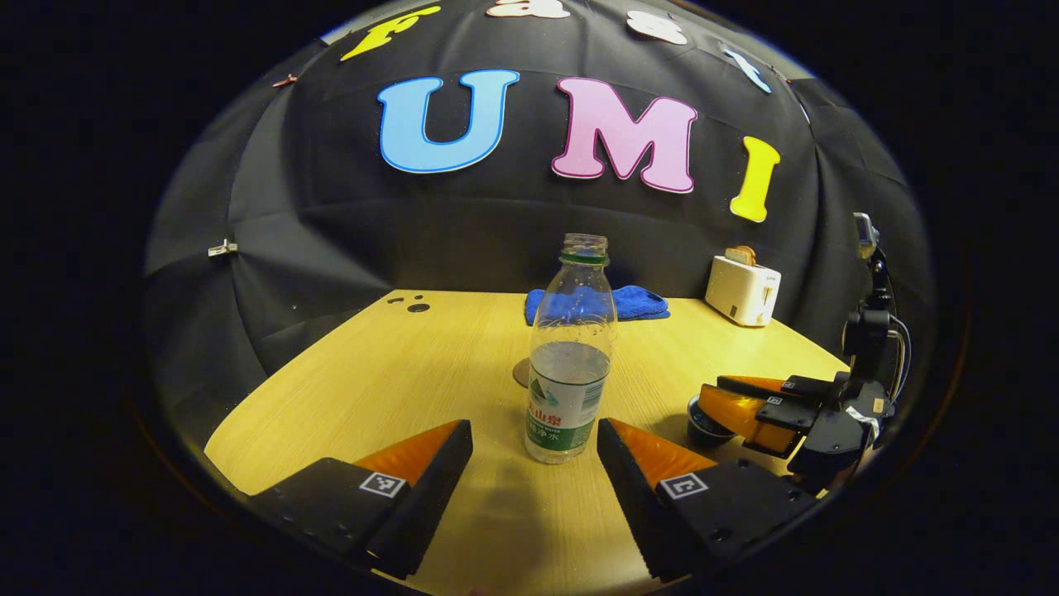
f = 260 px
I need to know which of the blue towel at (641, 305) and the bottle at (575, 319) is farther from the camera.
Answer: In terms of distance to the camera, between the blue towel at (641, 305) and the bottle at (575, 319) the larger belongs to the blue towel.
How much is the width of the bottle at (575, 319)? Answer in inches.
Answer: In reality, the bottle at (575, 319) is 2.2in wide.
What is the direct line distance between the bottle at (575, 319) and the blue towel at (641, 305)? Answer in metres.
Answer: The distance from the bottle at (575, 319) to the blue towel at (641, 305) is 0.463m.
